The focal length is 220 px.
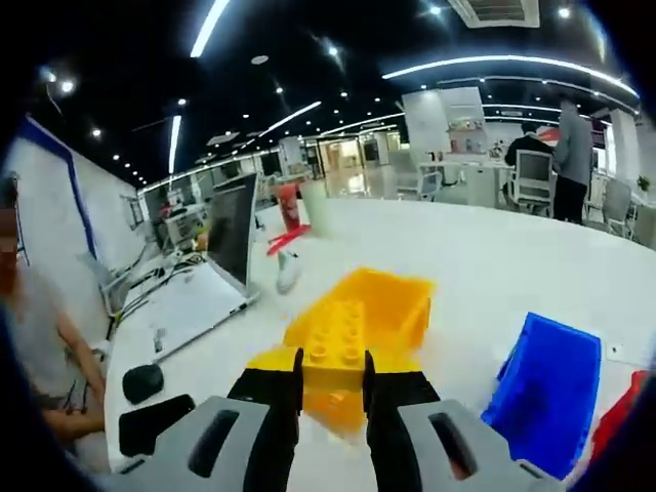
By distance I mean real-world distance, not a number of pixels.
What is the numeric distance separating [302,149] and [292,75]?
7.300 ft

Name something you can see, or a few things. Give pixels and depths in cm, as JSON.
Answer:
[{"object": "yellow bin", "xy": [395, 308], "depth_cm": 25.9}, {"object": "yellow block", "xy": [335, 352], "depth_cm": 10.1}]

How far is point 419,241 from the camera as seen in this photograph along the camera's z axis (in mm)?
518

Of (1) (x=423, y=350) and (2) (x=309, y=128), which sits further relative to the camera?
(2) (x=309, y=128)

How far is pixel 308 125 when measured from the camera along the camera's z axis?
15.409ft

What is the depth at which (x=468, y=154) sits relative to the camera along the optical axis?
109.76 inches

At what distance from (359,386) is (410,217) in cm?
67.4

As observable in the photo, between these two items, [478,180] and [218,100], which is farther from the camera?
[218,100]

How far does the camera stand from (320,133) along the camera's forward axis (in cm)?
473.3

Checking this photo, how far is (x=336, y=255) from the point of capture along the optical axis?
0.535 metres

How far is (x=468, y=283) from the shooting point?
1.071 feet

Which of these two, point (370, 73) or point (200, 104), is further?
point (370, 73)

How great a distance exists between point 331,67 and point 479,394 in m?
3.946

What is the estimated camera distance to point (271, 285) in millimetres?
456

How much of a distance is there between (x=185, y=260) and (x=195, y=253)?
5.9 centimetres

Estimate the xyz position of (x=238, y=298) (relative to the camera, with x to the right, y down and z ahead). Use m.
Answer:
(-0.187, 0.101, 0.393)

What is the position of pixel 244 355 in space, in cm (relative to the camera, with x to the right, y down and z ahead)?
(-13.1, 16.1, 27.6)

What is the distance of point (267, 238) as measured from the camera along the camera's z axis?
2.538 feet
